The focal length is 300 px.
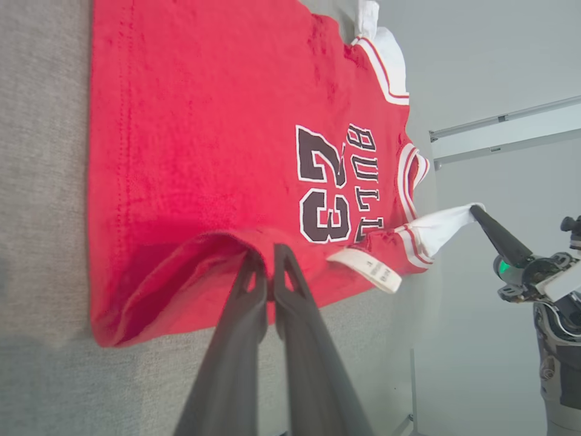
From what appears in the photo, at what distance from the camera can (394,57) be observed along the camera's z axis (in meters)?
0.36

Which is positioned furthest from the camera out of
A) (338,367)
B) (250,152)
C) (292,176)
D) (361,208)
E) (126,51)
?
(361,208)

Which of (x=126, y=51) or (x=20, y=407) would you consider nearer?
(x=20, y=407)

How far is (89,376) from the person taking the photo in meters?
0.12

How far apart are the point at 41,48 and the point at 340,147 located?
205 mm

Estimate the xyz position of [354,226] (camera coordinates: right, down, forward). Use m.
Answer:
(0.057, 0.008, 0.271)

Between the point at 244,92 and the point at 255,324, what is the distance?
148mm

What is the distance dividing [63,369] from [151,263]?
55mm

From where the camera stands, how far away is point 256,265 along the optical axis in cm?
9.2

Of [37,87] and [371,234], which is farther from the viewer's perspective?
[371,234]

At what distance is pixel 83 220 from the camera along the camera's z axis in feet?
0.39

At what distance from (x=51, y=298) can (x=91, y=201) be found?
41 millimetres

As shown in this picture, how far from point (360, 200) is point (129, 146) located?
0.21m

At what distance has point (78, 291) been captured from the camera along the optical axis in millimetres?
117

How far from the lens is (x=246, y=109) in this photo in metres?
0.18

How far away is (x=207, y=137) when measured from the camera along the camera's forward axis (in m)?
0.15

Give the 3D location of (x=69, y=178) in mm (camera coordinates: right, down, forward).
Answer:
(-90, -16, 116)

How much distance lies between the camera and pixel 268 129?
0.19m

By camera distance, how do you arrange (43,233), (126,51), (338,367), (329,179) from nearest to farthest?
(338,367) < (43,233) < (126,51) < (329,179)

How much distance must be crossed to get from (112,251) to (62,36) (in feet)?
0.30

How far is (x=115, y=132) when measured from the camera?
126mm

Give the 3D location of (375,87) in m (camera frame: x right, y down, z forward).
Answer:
(0.090, -0.138, 0.325)

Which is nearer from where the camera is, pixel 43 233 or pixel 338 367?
pixel 338 367
